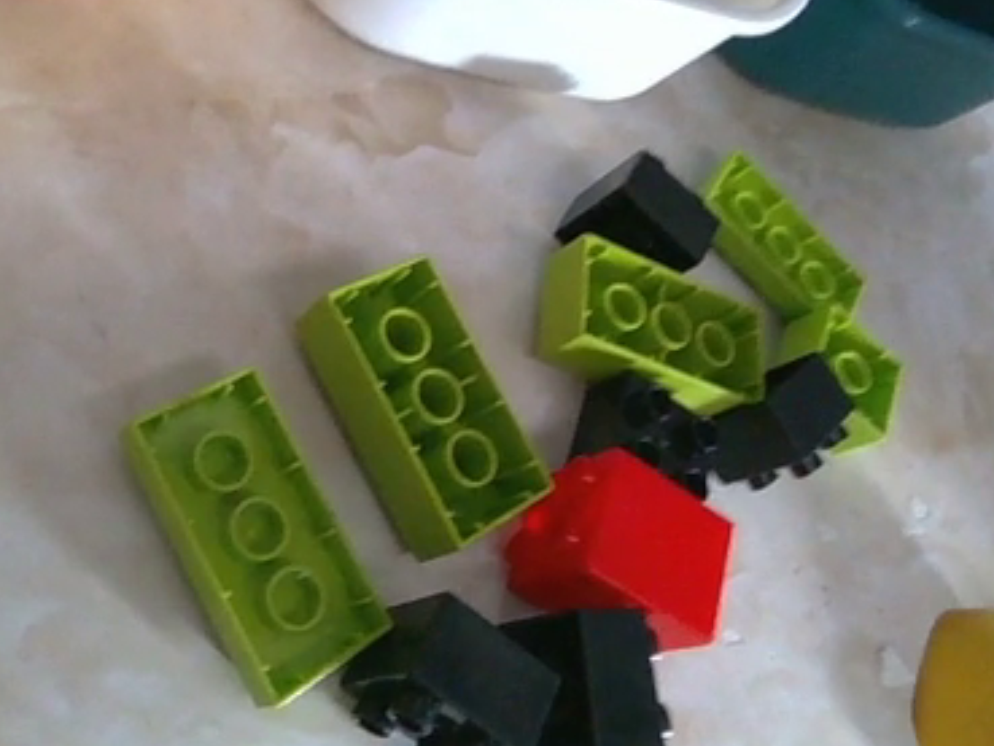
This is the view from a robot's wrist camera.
Is the long lime brick at (x=270, y=561) small enough across to fit between gripper fingers set to 0.019m?

No

Centring the long lime brick at (x=270, y=561) horizontally in the frame: does it need to travel right or left?

Right

